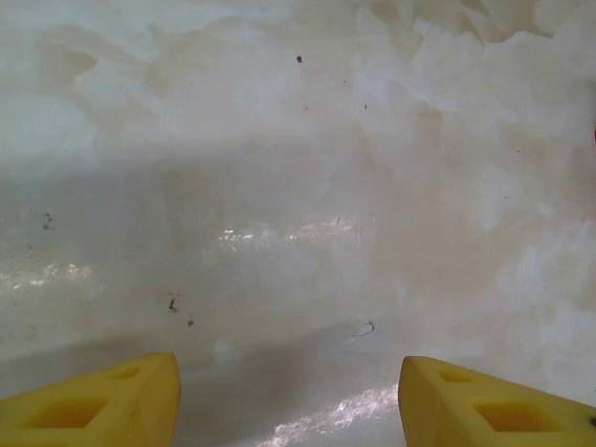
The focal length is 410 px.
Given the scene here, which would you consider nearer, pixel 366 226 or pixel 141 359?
pixel 141 359

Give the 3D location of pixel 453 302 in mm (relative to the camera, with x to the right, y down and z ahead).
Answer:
(52, 26, 138)

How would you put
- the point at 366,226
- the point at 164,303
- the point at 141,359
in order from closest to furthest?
1. the point at 141,359
2. the point at 164,303
3. the point at 366,226

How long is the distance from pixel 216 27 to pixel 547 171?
0.129 meters

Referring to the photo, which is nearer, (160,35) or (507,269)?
(160,35)

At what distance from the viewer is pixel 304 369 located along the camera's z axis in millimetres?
119

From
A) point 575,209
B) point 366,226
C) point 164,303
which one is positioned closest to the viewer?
point 164,303

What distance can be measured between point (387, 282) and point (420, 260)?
0.047ft

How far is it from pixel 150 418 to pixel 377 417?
0.251ft

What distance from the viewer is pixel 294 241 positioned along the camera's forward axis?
120 mm

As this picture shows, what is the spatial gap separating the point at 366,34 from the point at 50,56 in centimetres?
9.1

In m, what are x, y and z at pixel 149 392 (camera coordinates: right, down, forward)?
(-0.028, 0.031, 0.075)

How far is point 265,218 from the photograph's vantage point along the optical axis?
0.117 meters

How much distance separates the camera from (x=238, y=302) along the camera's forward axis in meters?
0.113

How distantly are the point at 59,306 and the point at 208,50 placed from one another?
3.05 inches

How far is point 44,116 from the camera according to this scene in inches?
3.88

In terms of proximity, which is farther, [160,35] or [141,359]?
[160,35]

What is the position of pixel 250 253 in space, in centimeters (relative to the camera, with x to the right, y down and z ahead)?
(-1.3, 0.9, 11.5)

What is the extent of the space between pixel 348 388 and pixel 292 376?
0.018 meters

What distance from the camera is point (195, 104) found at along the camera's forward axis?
112mm

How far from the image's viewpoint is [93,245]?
0.101 meters

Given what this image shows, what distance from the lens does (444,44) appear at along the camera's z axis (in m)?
0.142

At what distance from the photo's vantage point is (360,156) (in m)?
0.129
